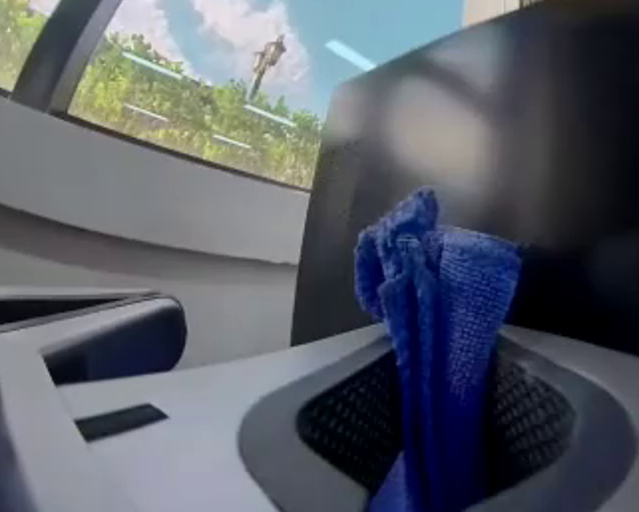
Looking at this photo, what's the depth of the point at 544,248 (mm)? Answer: 101
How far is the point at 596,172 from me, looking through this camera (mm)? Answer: 80
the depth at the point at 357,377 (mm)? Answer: 86
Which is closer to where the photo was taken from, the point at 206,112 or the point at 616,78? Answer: point at 616,78
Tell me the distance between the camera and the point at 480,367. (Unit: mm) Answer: 76
